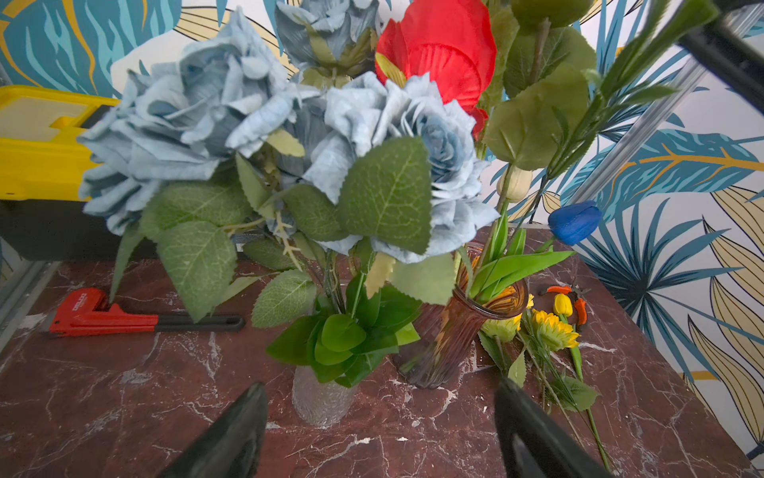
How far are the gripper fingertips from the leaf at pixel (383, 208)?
60 millimetres
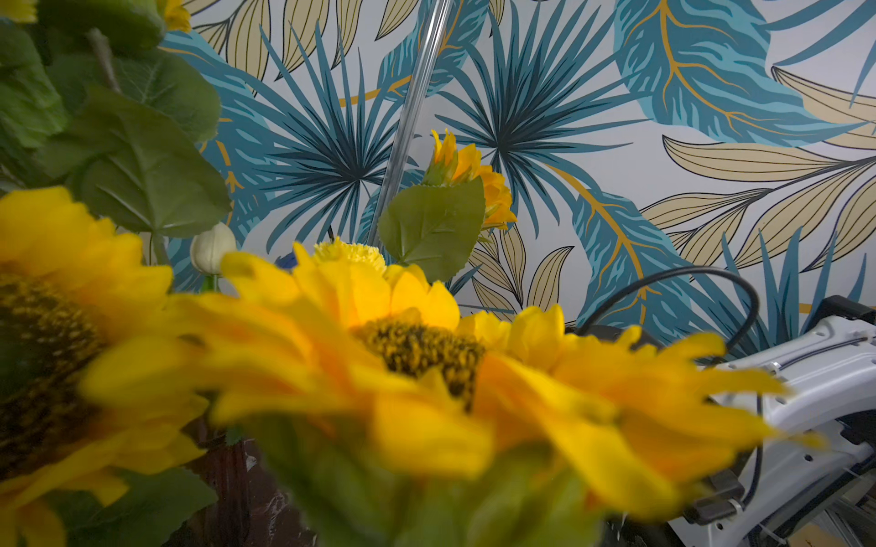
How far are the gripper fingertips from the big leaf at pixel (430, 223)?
146 millimetres
